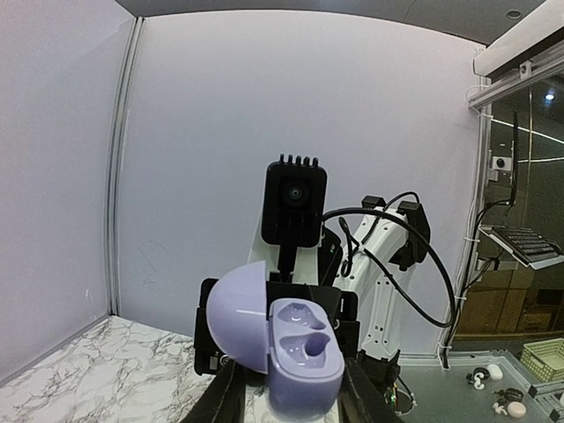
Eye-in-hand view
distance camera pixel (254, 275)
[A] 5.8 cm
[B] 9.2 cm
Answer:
B
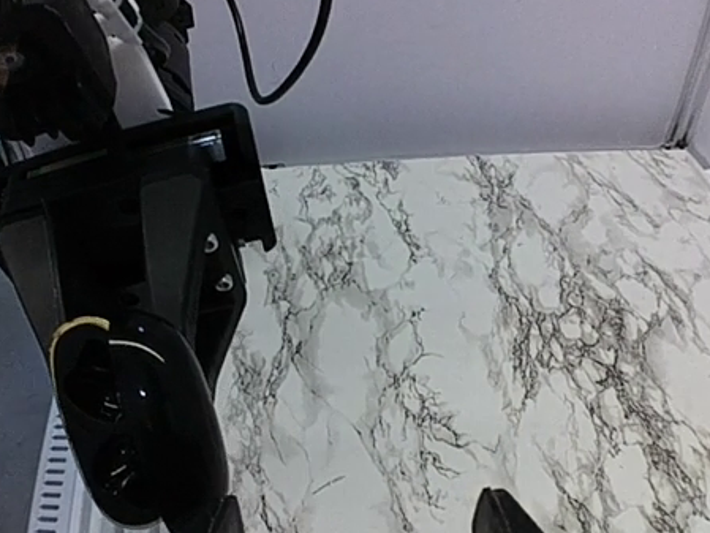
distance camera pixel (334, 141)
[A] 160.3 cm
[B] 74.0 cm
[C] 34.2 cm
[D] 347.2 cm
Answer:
B
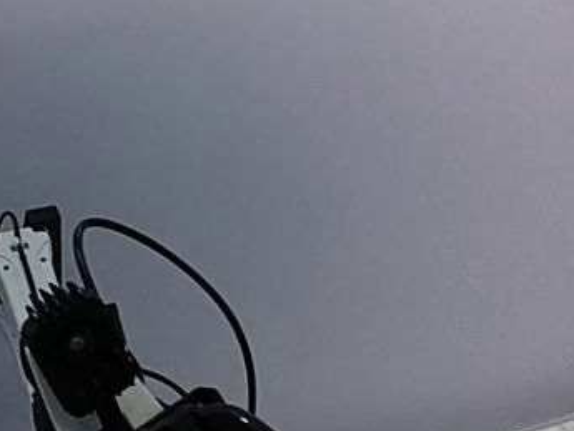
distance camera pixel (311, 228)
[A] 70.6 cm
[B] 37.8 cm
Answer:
A
